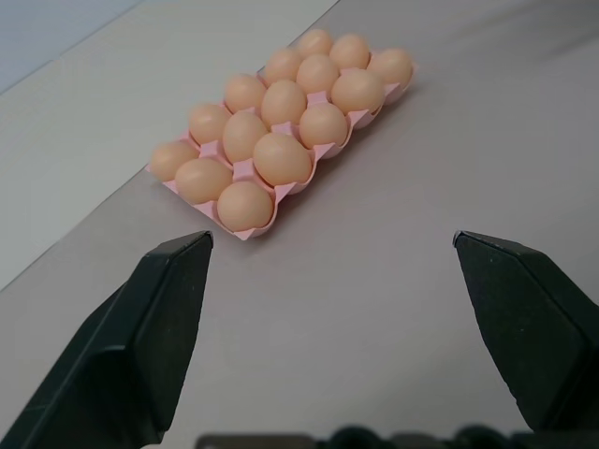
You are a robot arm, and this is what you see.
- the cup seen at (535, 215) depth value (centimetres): Not visible.
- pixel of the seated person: No seated person in view.
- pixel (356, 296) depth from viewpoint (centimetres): 23.5
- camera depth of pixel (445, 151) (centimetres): 29.1
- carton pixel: (245, 232)
